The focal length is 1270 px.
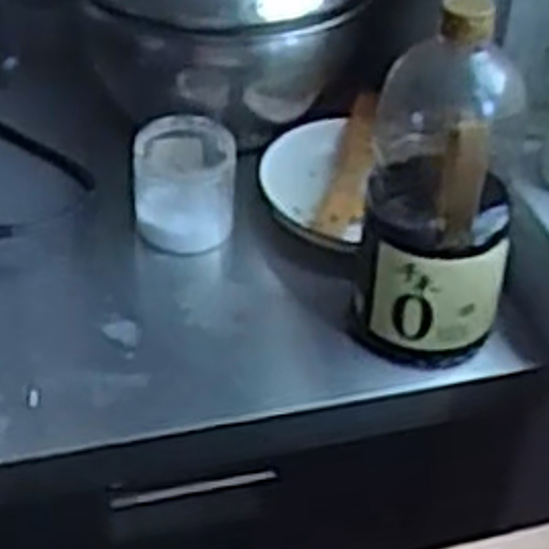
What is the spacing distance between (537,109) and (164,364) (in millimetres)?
373

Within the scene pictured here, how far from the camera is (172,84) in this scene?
43.87 inches

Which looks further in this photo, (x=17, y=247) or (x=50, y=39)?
(x=50, y=39)

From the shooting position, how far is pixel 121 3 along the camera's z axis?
1079mm

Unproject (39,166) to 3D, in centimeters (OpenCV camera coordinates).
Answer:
(-21.5, -9.9, 115.2)

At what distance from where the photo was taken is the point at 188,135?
3.560 feet

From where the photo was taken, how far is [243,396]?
96.0 cm

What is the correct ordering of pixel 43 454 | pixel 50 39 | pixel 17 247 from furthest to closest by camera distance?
pixel 50 39 > pixel 17 247 > pixel 43 454

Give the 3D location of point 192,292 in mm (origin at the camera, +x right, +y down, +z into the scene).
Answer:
(-68, 15, 1055)

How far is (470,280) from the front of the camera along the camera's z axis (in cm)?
94.2

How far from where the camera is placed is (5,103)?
1232mm

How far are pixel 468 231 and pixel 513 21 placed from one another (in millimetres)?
264

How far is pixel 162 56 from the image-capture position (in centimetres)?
109.6

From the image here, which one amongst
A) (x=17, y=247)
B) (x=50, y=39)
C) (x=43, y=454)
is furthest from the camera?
(x=50, y=39)

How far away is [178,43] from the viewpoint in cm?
108.0

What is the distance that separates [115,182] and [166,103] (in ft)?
0.278

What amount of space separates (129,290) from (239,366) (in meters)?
0.126

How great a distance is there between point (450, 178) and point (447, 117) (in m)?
0.079

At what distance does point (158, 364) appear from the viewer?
98.3 cm

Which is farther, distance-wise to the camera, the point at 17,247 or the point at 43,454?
the point at 17,247

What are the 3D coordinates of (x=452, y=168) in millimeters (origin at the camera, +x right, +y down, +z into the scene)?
(121, -73, 879)
